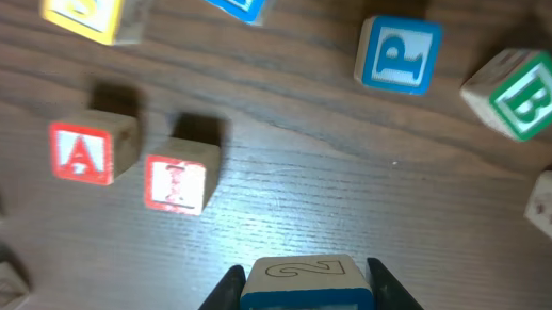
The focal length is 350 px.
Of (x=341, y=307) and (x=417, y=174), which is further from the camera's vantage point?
(x=417, y=174)

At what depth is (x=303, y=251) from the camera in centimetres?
21.7

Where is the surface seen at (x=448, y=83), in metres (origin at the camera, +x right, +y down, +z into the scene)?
(0.091, -0.038, 0.177)

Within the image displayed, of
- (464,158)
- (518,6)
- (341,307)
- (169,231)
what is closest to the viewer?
(341,307)

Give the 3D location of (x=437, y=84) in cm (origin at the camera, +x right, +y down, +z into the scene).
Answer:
(8.5, -3.7, 17.8)

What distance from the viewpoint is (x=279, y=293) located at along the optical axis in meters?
0.07

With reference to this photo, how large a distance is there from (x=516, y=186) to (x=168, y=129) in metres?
0.20

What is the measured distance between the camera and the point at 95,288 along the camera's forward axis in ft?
0.79

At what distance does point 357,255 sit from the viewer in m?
0.21

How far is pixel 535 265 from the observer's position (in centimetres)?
20.5

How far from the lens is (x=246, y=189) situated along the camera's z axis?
0.21m

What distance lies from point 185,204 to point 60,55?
10.5 cm

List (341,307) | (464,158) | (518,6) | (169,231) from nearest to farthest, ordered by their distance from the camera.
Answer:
(341,307) → (518,6) → (464,158) → (169,231)

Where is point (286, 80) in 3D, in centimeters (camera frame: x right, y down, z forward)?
(0.6, -3.9, 18.5)

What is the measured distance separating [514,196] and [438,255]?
0.06 meters

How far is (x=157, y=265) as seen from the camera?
23.0 centimetres

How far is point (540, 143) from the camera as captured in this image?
18.2 cm

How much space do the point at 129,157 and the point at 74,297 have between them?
0.410 ft

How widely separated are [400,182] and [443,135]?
0.116 feet

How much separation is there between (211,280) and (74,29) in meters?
0.16

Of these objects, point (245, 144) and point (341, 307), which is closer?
point (341, 307)

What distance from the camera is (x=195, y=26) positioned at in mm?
180

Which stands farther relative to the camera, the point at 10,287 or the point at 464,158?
the point at 10,287
